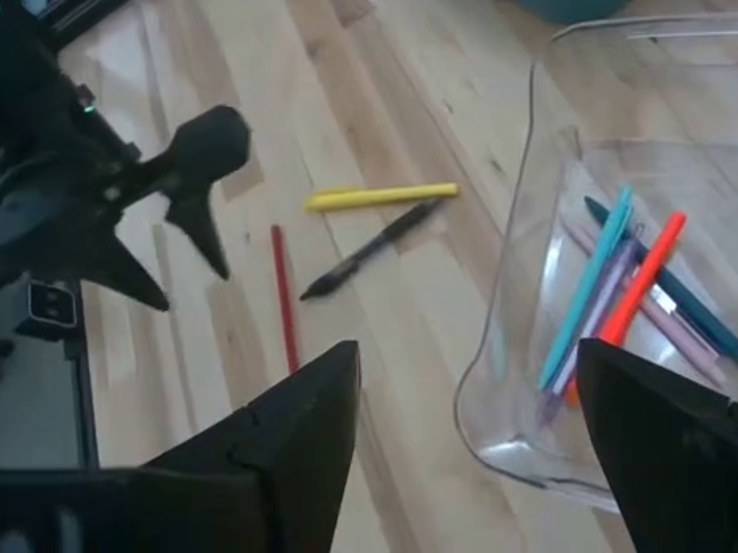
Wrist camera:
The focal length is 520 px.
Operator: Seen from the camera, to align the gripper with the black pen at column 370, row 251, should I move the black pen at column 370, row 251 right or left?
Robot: right
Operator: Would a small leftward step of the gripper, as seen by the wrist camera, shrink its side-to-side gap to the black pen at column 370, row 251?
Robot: yes
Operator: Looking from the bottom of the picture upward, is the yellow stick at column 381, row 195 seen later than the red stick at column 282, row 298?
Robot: yes
